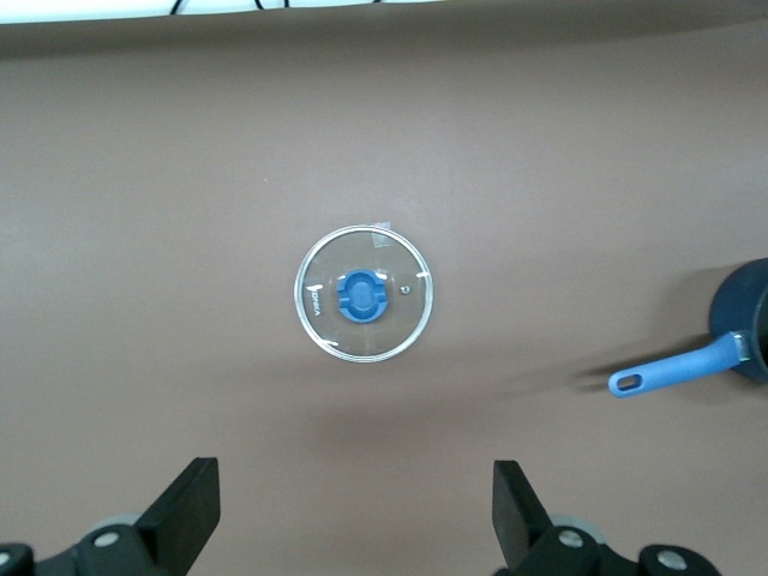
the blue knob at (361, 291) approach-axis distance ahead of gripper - 0.38 m
